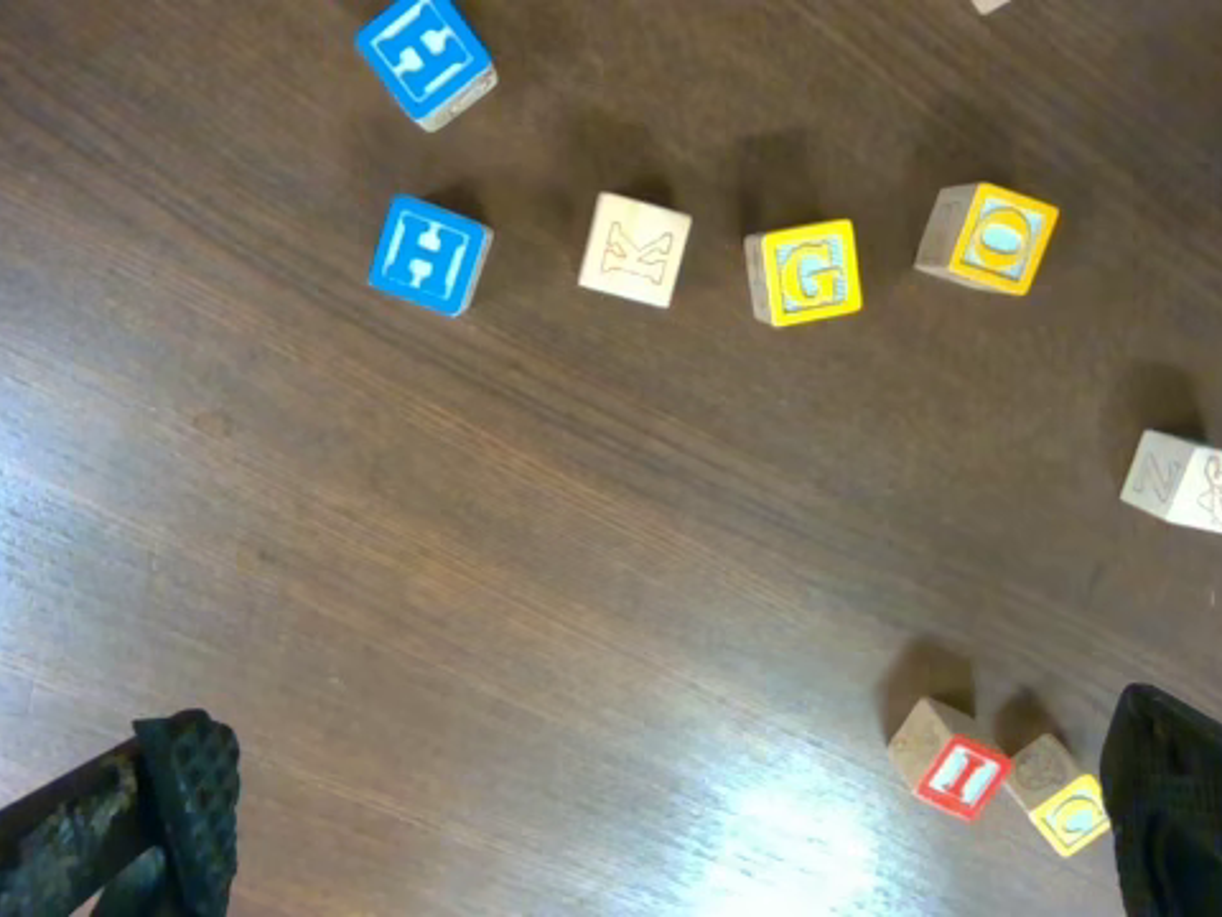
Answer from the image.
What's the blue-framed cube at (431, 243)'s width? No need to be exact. 3 cm or so.
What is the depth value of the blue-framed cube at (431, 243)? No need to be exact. The blue-framed cube at (431, 243) sits about 26 cm away.
